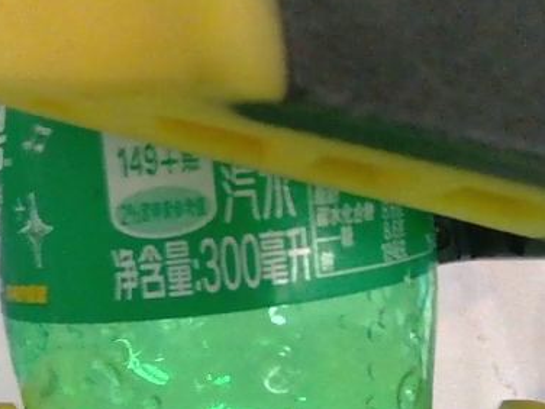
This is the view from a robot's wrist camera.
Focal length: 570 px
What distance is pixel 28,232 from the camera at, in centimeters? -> approx. 7.1 cm
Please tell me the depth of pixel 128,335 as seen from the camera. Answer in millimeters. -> approx. 68 mm
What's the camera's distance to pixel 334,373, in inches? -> approx. 2.8 in
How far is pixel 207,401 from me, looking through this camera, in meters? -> approx. 0.069 m
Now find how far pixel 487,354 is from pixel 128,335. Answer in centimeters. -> approx. 37.2 cm
